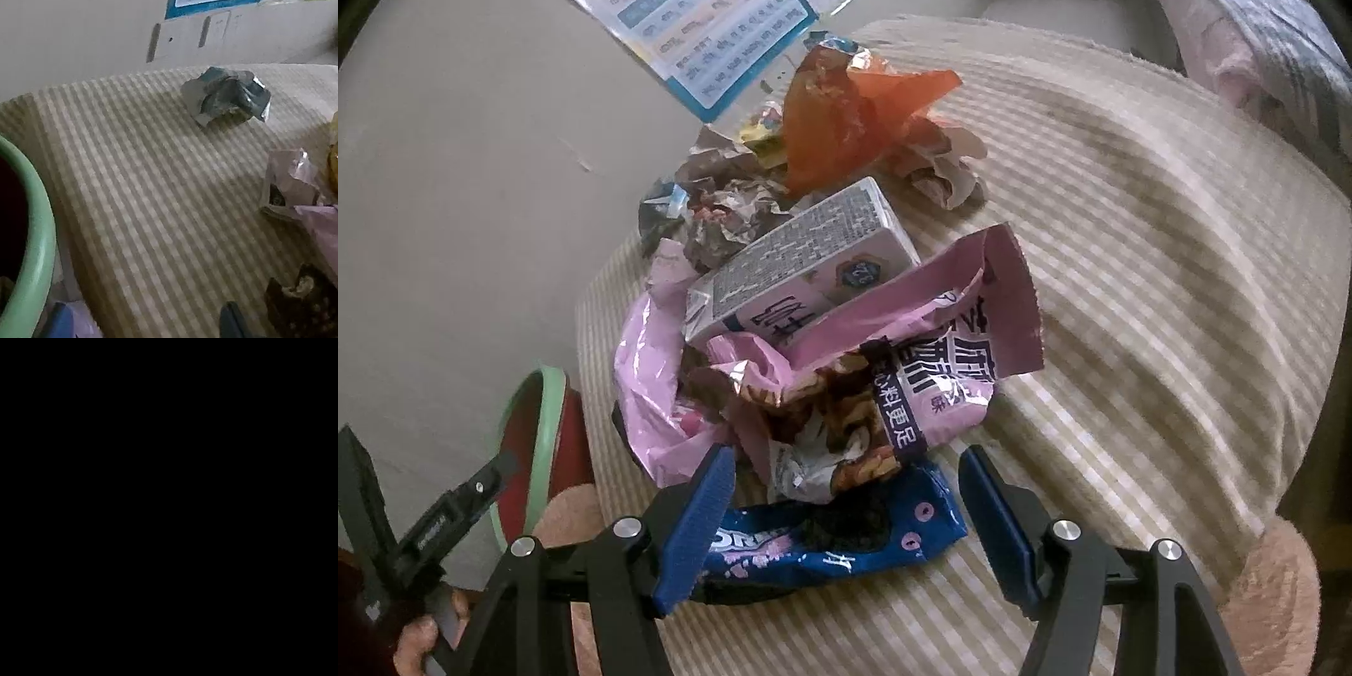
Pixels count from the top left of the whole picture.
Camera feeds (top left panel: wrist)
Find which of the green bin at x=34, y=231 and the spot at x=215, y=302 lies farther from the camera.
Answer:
The spot at x=215, y=302
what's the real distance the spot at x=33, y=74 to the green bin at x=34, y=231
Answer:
0.367 metres
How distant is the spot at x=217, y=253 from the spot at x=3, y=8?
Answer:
0.377 metres
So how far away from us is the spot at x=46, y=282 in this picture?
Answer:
0.165 metres
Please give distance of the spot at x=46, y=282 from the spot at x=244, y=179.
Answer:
0.185 metres
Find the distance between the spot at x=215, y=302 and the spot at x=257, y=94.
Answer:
0.217 metres
